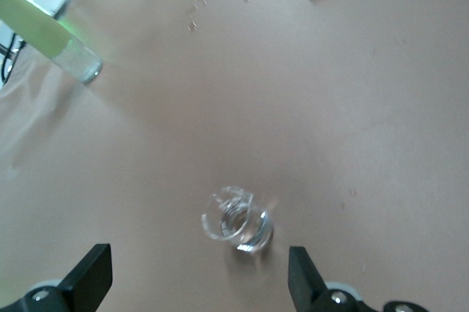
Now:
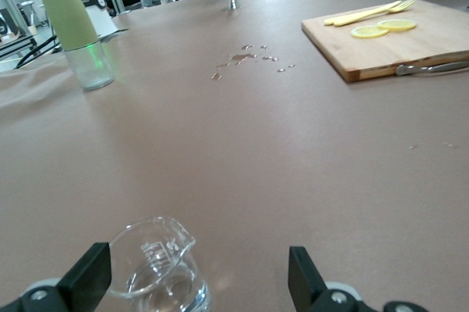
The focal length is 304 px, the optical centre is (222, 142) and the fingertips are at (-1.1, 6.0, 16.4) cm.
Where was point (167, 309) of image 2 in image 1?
[250, 231]
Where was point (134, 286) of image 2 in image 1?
[227, 229]
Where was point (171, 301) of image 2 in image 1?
[248, 226]
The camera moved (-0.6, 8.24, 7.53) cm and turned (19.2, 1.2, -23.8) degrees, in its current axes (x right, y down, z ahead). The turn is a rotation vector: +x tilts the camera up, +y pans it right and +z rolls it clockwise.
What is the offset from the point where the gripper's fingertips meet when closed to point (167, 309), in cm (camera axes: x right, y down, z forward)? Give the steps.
In image 1: (250, 231)
Lens distortion: small
With the camera's turn undone = (250, 231) rotated by (-19.2, -1.2, 23.8) degrees = (179, 359)
Disparity in y = 359 − 309 = 50 px
Pixels from centre = 359 − 142 = 217 px
Depth = (focal length × move down − pixels from centre × move ahead) / disparity = (304 × 8.24 − 217 × 7.53) / 50 = (2504.96 − 1634.01) / 50 = 870.95 / 50 = 17.4 cm
Right of the camera ≈ -3.2 cm
Down from the camera ≈ 9.7 cm
Offset = (right, down, depth) − fingertips = (-3.2, 9.7, 17.4) − (-1.1, 6.0, 16.4) = (-2.1, 3.7, 1.0) cm
Between the fingers? no
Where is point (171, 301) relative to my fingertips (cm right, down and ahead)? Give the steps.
In image 1: (248, 226)
Lens distortion: small
With the camera's turn undone = (248, 226) rotated by (-19.2, -1.2, 23.8) degrees = (180, 352)
Disparity in y = 352 − 301 = 51 px
Pixels from centre = 352 − 142 = 210 px
Depth = (focal length × move down − pixels from centre × move ahead) / disparity = (304 × 8.24 − 210 × 7.53) / 51 = (2504.96 − 1581.3) / 51 = 923.66 / 51 = 18.1 cm
Right of the camera = (x − centre x) × depth / focal length = (171 − 222) × 18.1 / 304 = -3.0 cm
Down from the camera = (y − centre y) × depth / focal length = (301 − 142) × 18.1 / 304 = 9.5 cm
Offset = (right, down, depth) − fingertips = (-3.0, 9.5, 18.1) − (-1.1, 6.0, 16.4) = (-1.9, 3.5, 1.7) cm
Between the fingers? no
